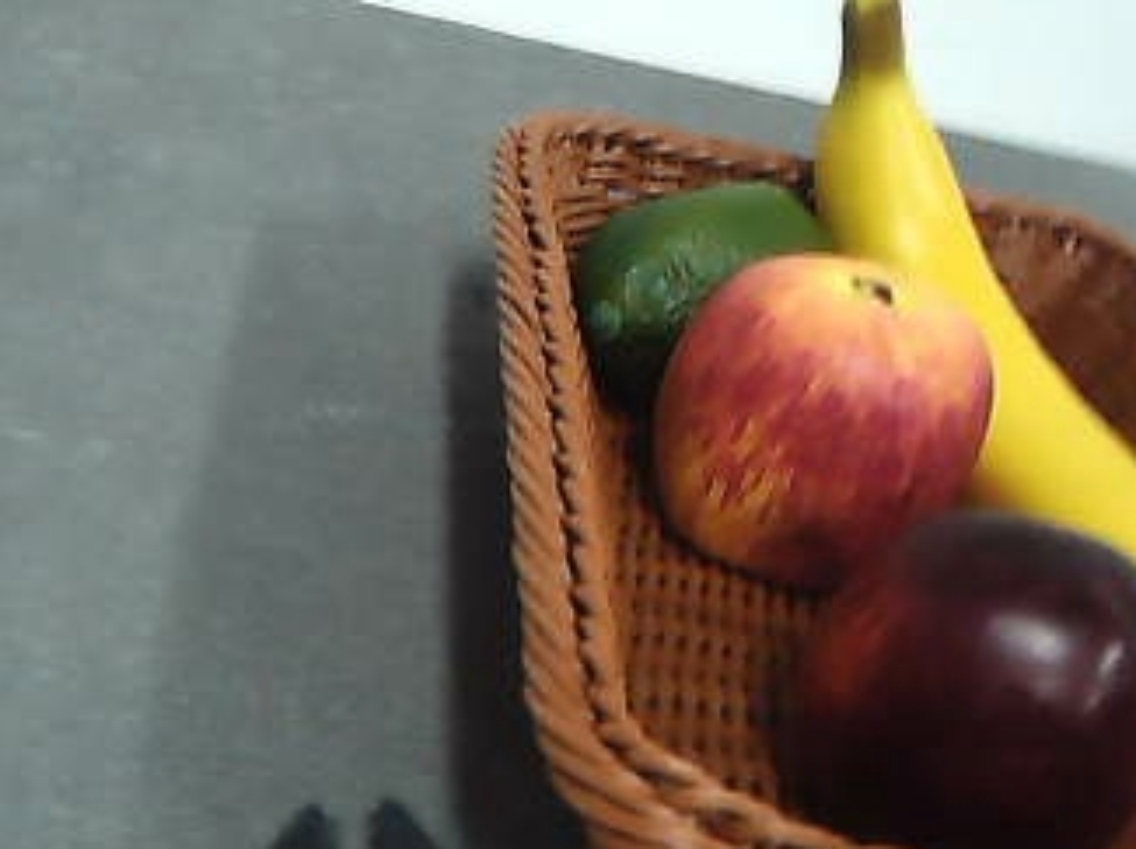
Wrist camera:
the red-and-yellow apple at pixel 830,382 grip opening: 6.5cm
